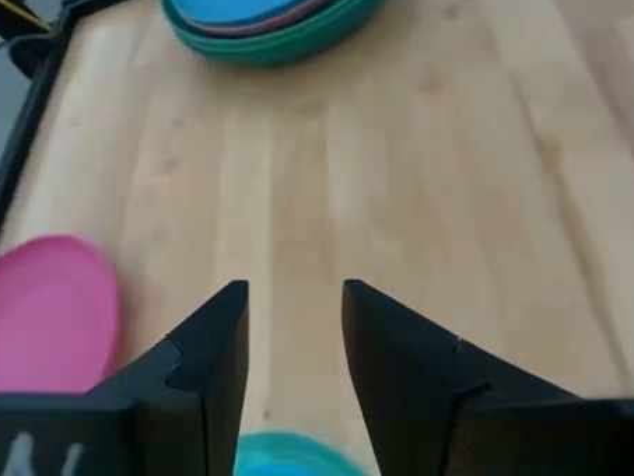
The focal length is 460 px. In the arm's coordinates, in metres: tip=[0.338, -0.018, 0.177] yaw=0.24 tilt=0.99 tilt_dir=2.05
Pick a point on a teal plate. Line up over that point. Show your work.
Teal plate: pixel (286, 454)
Going straight down, the gripper lands at: (386, 437)
Offset right in the image ≈ -0.059 m
Offset up in the image ≈ -0.005 m
Image right, in the arm's axes = (cos(yaw), sin(yaw)) = (cos(0.24), sin(0.24)) = (0.971, 0.238)
Image up, in the arm's axes = (-sin(yaw), cos(yaw)) = (-0.238, 0.971)
Move = offset right × image right + offset up × image up = -0.059 × (0.971, 0.238) + (-0.005) × (-0.238, 0.971) = (-0.056, -0.019) m
Target = tip + move = (0.338, -0.018) + (-0.056, -0.019) = (0.282, -0.037) m
Length of the move = √((-0.056)² + (-0.019)²) = 0.059 m
Lined up to begin with (within 0.02 m)? 0.059 ≥ 0.02, so no
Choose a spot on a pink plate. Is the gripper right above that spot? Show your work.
Pink plate: pixel (28, 328)
Going straight down, the gripper lands at: (386, 437)
Offset right in the image ≈ -0.284 m
Offset up in the image ≈ 0.102 m
Image right, in the arm's axes = (cos(yaw), sin(yaw)) = (cos(0.24), sin(0.24)) = (0.971, 0.238)
Image up, in the arm's axes = (-sin(yaw), cos(yaw)) = (-0.238, 0.971)
Move = offset right × image right + offset up × image up = -0.284 × (0.971, 0.238) + 0.102 × (-0.238, 0.971) = (-0.300, 0.031) m
Target = tip + move = (0.338, -0.018) + (-0.300, 0.031) = (0.038, 0.013) m
Length of the move = √((-0.300)² + 0.031²) = 0.302 m
Lined up (within 0.02 m)? 0.302 ≥ 0.02, so no
